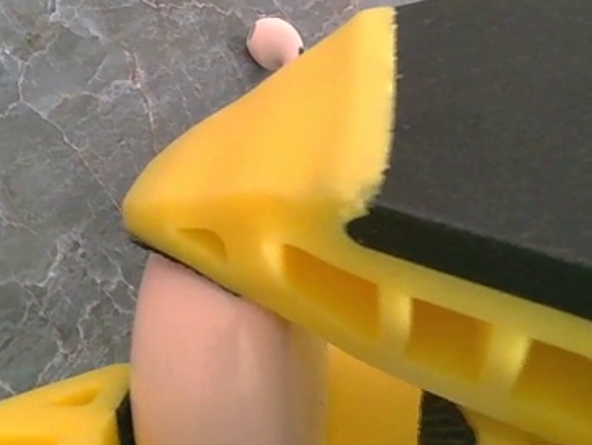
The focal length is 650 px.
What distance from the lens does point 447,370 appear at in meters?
0.064

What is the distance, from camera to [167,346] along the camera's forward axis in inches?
2.93

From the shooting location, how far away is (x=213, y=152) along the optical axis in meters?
0.074

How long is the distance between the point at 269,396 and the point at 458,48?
0.043 metres

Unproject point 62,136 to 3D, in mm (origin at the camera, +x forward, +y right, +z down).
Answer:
(140, -51, -19)

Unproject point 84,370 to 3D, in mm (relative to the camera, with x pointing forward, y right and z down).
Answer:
(133, -43, 30)

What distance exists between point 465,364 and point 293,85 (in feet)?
0.114

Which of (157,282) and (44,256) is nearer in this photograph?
(157,282)

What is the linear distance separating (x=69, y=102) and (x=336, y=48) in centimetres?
9.0

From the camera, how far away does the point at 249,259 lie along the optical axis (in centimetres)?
6.8

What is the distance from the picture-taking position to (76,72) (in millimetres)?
146

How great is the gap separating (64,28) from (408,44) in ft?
0.342

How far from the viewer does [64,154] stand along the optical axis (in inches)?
5.48

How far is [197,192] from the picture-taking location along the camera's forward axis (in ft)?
0.231

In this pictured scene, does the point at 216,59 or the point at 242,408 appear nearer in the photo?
the point at 242,408

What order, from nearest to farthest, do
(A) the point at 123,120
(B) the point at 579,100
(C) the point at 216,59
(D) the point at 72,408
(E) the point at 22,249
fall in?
(B) the point at 579,100
(D) the point at 72,408
(E) the point at 22,249
(A) the point at 123,120
(C) the point at 216,59

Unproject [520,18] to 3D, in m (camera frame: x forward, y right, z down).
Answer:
(0.070, 0.025, -0.023)

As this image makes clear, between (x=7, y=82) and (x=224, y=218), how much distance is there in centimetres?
8.9

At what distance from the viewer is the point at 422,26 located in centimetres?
7.2

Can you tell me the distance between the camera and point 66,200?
13.8 centimetres

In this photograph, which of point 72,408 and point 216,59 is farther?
point 216,59

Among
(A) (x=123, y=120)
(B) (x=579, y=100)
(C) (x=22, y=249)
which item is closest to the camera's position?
(B) (x=579, y=100)

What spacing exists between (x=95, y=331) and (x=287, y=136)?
8.8 centimetres
